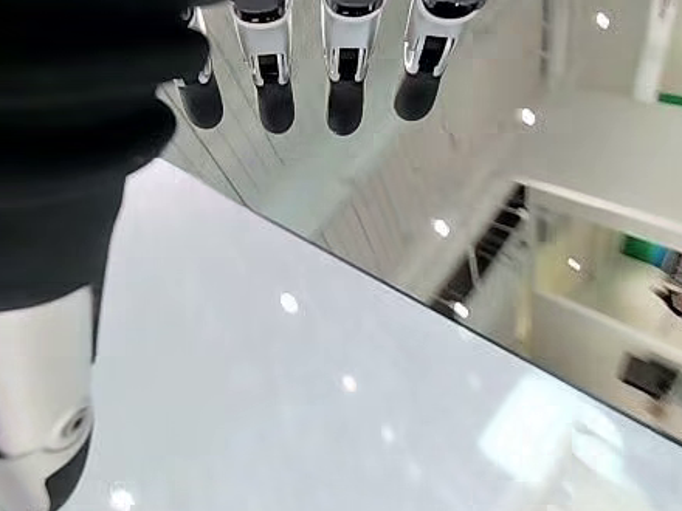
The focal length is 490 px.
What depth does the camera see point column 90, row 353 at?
7.8 cm
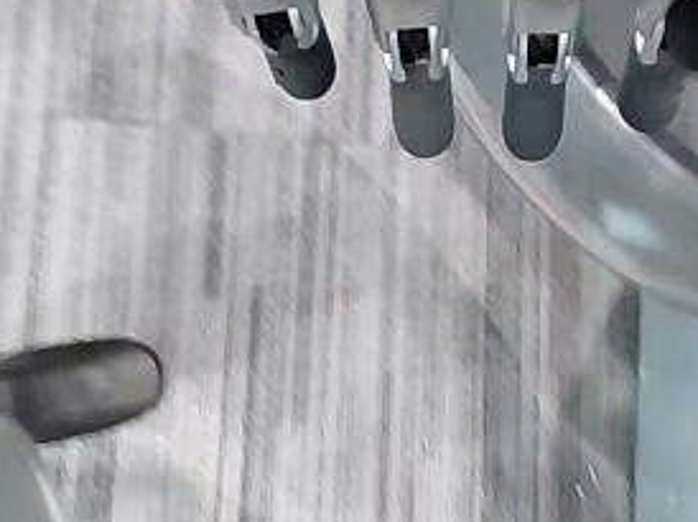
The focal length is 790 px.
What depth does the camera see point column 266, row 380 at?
59.1 cm
